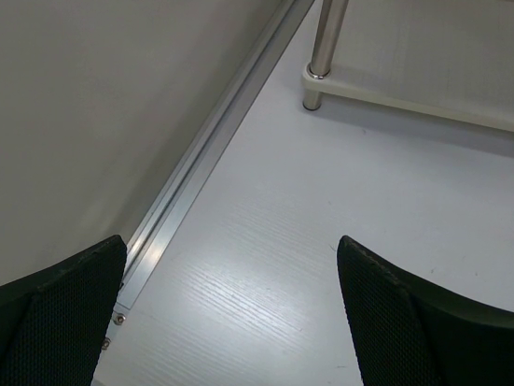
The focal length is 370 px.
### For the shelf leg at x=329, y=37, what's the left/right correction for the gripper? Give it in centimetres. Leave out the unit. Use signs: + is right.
9.6

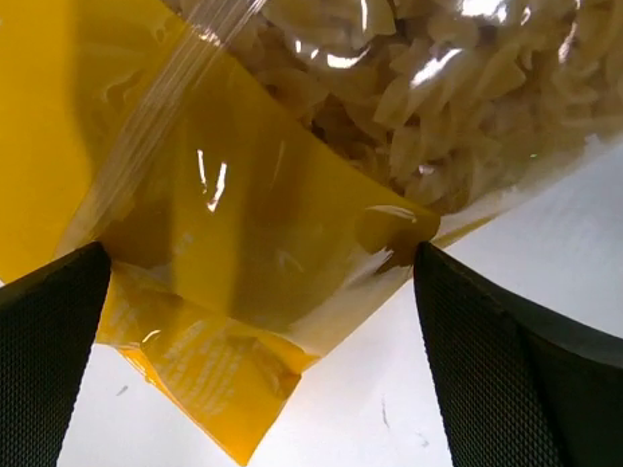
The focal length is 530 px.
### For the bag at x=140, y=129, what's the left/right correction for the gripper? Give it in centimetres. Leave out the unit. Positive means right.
-2.7

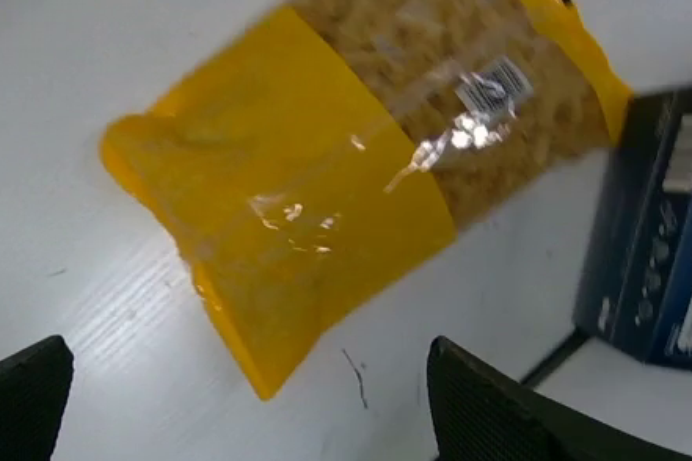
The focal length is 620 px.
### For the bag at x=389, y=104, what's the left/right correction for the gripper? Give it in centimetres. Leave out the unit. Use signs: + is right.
6.6

